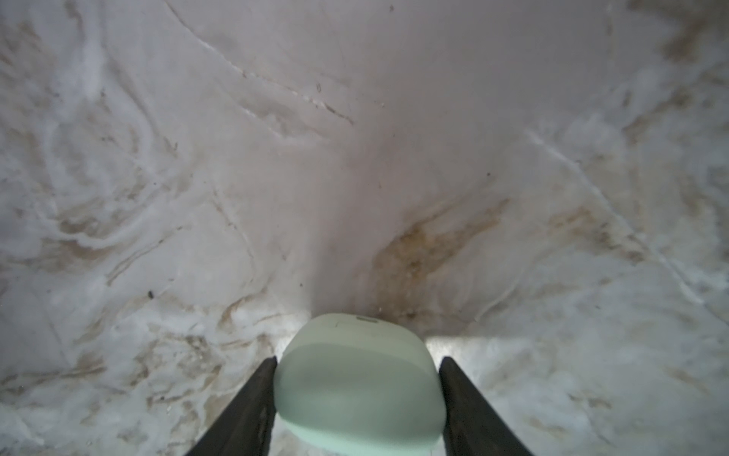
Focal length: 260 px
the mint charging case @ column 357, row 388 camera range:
79 mm
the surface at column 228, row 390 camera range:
129 mm
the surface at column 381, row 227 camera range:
104 mm
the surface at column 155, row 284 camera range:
124 mm
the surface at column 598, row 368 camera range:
102 mm
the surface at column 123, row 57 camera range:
106 mm
